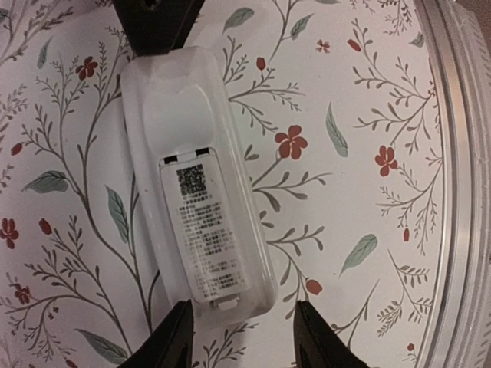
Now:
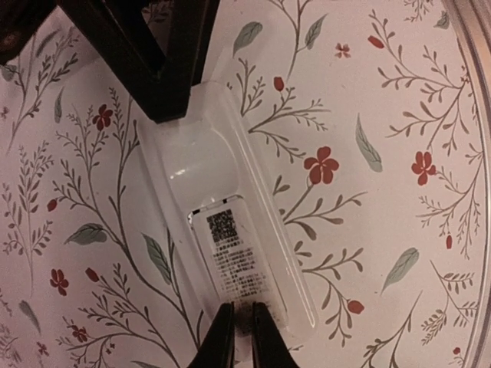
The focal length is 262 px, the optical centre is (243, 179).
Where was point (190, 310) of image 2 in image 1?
[144, 273]
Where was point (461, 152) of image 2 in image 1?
[422, 154]
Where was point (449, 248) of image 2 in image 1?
[406, 240]
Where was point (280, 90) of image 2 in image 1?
[261, 69]
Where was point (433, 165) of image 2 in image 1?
[395, 160]
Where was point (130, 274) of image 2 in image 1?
[85, 229]
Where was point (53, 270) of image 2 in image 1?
[4, 219]
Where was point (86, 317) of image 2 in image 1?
[31, 274]
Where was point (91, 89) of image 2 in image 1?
[81, 41]
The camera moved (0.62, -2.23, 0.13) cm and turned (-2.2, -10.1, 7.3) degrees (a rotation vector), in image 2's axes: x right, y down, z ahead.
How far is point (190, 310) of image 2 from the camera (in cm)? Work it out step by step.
Match in image 1: (144, 273)
Lens distortion: too large to triangulate
Depth by eye ≈ 12.3 cm
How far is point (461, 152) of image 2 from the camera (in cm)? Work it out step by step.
Match in image 1: (422, 154)
Lens distortion: too large to triangulate
Depth by eye ≈ 12.4 cm
